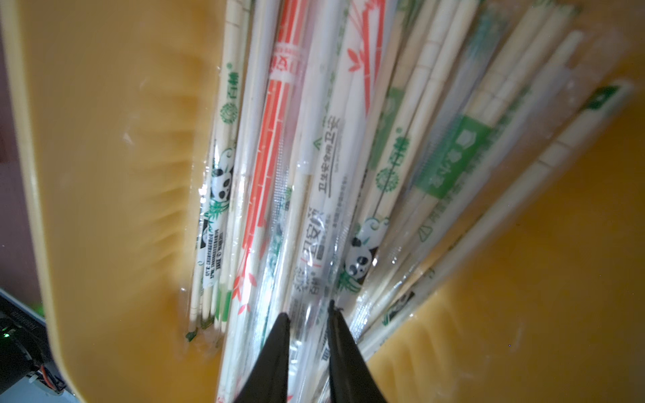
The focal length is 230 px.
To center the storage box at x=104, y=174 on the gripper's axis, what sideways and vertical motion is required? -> Move the gripper 8.0 cm left and 5.7 cm up.
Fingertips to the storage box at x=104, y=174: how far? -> About 10.0 cm from the storage box at x=104, y=174.
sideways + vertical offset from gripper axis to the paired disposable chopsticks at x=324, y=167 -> It needs 0.3 cm right and 6.3 cm up.
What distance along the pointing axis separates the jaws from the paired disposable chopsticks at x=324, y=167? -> Around 1.0 cm forward.
